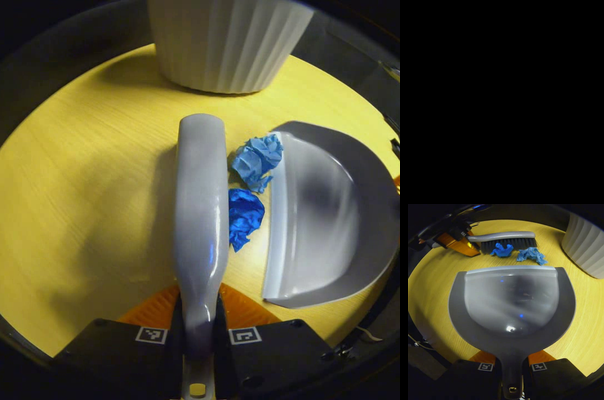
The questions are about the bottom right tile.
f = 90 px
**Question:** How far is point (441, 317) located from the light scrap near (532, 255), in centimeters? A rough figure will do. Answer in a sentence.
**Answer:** Going straight from point (441, 317) to the light scrap near (532, 255) covers 27 centimeters.

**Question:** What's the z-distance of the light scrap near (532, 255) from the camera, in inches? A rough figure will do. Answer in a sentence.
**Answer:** In this image, the depth of the light scrap near (532, 255) is roughly 6 inches.

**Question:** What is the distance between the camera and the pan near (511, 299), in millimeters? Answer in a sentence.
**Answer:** The pan near (511, 299) is at a depth of 155 millimeters.

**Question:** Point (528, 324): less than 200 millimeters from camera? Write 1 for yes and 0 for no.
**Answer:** 1

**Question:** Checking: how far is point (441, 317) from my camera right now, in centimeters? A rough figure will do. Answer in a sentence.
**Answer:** The estimated depth of point (441, 317) from the camera is 17 centimeters.

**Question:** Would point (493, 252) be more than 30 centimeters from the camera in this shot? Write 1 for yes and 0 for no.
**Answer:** 0

